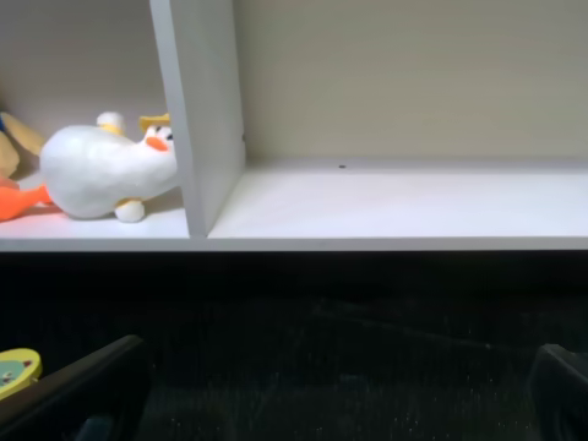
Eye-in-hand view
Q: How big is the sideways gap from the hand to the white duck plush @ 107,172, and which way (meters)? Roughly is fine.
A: Estimate: 0.19 meters left.
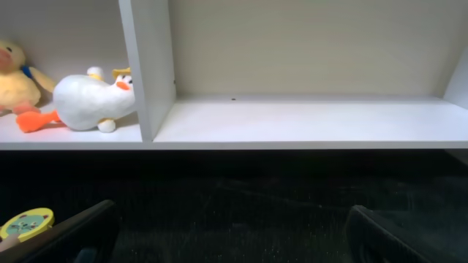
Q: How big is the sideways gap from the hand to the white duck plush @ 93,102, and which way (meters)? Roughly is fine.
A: Estimate: 0.19 meters left.
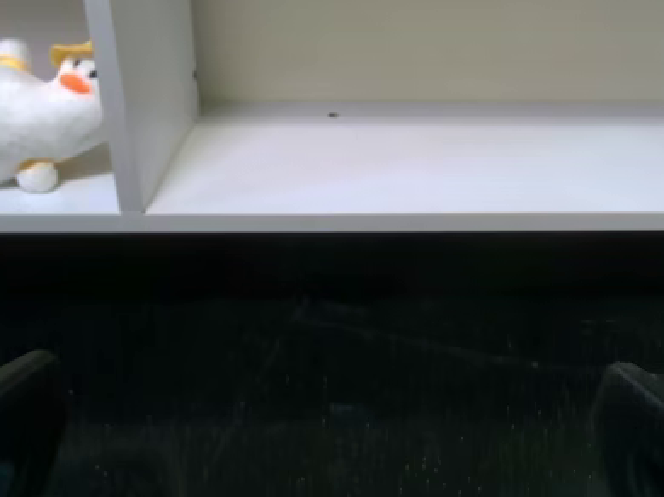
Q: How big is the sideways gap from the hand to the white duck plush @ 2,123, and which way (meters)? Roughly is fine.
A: Estimate: 0.19 meters left.
